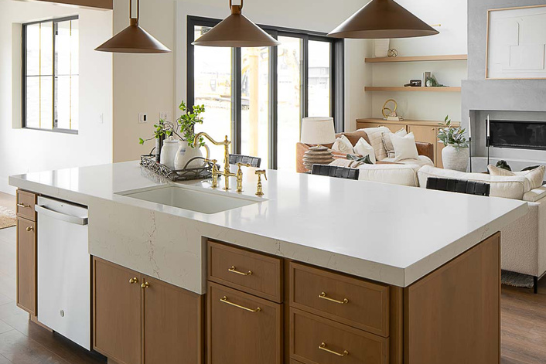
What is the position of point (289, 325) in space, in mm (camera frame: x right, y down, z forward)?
(60, 500, 1978)

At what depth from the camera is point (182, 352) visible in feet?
7.84

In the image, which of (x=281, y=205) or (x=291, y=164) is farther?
(x=291, y=164)

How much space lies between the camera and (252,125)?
741 centimetres

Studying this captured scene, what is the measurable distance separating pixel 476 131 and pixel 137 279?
665cm

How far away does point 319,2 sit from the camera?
8.14 meters

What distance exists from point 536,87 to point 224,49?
413 centimetres

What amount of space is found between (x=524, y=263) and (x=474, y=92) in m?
4.46

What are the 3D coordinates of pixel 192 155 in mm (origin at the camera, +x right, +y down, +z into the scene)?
(-470, -157, 3327)

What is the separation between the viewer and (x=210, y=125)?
6.82 m

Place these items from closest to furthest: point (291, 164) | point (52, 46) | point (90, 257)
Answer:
point (90, 257) < point (52, 46) < point (291, 164)

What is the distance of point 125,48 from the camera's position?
10.2 ft

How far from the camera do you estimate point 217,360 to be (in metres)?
2.25

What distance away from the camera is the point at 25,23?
7.25 meters

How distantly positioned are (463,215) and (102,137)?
4.47 metres

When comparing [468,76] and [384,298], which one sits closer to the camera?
[384,298]

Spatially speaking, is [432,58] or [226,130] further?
[432,58]

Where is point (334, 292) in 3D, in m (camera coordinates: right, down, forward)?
(0.20, 0.36, 1.83)

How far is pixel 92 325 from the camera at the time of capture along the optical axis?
2.93m

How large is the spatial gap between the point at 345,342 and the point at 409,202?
0.98 metres

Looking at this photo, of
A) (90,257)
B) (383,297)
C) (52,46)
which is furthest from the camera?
(52,46)

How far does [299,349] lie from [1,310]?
256 centimetres

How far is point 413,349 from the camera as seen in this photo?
1.74 metres
